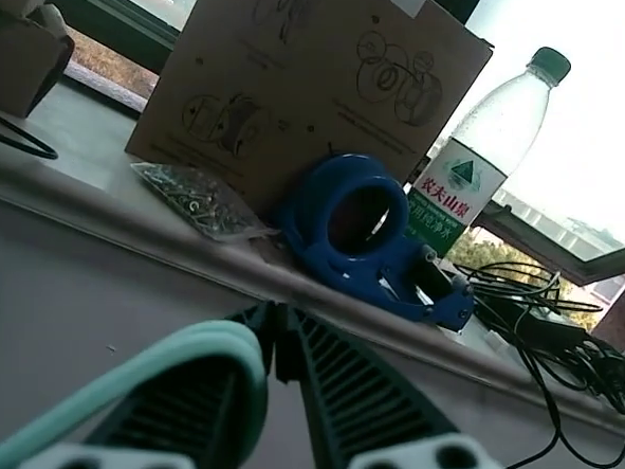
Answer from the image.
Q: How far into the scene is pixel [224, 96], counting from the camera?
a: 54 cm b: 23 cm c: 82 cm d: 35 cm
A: d: 35 cm
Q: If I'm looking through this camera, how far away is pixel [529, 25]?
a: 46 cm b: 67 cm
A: b: 67 cm
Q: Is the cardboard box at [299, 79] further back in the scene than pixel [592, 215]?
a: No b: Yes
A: a: No
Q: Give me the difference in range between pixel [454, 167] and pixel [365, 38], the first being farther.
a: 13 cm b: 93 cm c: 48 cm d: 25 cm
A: a: 13 cm
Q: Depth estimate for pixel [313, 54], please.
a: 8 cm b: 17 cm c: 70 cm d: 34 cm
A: d: 34 cm
